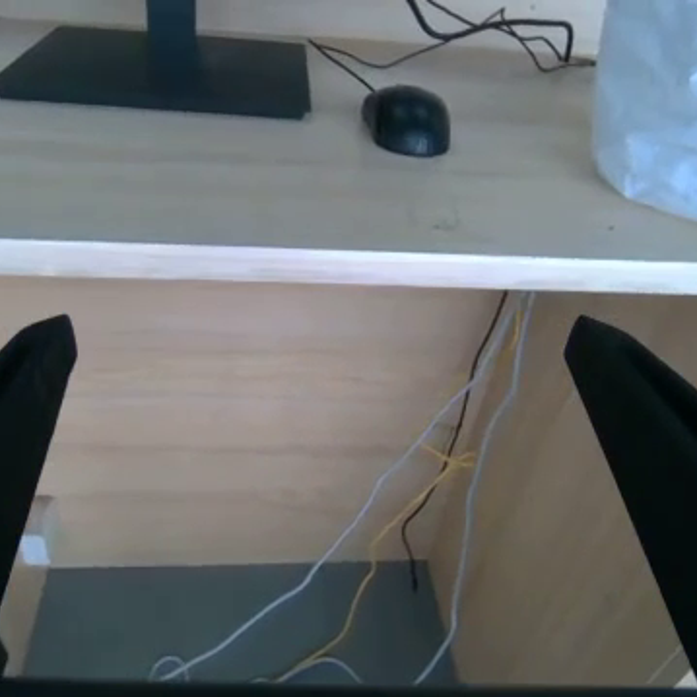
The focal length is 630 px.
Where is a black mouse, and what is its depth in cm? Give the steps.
Position in the image: (402, 109)
Edge pixels: (365, 121), (449, 121)
Apparent size = 449 − 365 = 84 px
True size ≈ 5.5 cm
Distance from the camera = focal length × true size / apparent size = 630 × 5.5 / 84 = 41.2 cm
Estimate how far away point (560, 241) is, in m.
0.313
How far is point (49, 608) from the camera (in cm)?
108.4
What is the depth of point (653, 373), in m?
0.108
